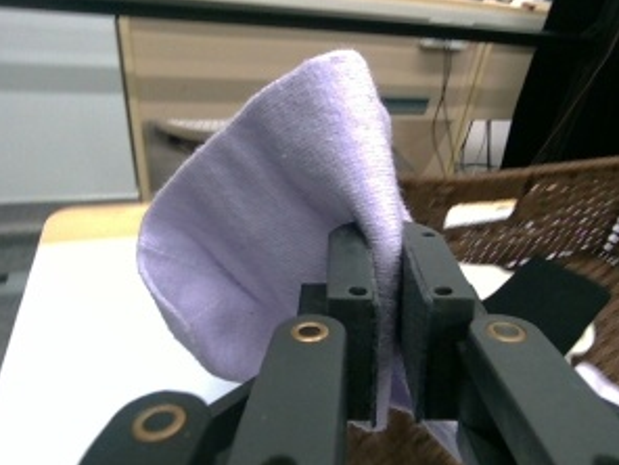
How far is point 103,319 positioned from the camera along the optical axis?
0.35m

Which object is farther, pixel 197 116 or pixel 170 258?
pixel 197 116

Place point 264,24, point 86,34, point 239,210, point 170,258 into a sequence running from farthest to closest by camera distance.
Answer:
point 86,34 > point 264,24 > point 170,258 > point 239,210

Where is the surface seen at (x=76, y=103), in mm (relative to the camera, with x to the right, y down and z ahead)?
(-649, -360, 1294)

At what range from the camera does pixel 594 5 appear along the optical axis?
1.31 meters

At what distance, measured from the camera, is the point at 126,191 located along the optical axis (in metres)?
1.49

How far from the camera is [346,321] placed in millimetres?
78

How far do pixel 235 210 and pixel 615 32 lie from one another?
61.95 inches

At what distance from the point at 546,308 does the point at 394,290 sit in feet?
1.04

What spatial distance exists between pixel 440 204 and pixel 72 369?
0.30m

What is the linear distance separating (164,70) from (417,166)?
1102mm

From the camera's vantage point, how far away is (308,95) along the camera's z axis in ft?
0.32

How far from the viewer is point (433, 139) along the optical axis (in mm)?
1741

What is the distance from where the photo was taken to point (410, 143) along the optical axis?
1934 mm

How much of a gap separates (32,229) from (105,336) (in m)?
1.27

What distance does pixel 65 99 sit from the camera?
4.195ft

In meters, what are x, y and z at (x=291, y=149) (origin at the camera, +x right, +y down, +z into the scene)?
(-0.004, -0.020, 0.108)

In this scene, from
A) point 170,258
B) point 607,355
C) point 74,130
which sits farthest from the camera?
point 74,130

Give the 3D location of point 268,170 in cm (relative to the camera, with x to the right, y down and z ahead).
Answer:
(-1.1, -1.7, 12.3)

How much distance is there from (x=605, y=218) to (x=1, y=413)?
0.54 m

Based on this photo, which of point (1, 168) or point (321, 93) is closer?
point (321, 93)

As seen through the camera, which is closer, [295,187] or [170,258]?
[295,187]

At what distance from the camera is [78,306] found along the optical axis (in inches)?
13.98
